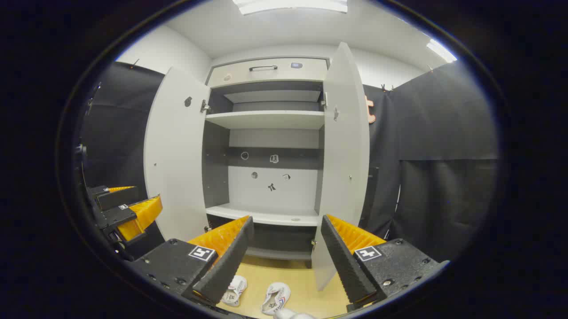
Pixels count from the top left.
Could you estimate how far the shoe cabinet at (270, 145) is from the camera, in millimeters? about 743 millimeters
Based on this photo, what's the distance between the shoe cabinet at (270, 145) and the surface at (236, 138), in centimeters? about 20.6 centimeters
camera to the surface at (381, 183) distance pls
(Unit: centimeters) about 91.2 centimeters
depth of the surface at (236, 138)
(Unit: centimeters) about 75.6 centimeters
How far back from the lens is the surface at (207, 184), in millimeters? about 546 millimeters
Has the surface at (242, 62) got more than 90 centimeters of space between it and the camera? no
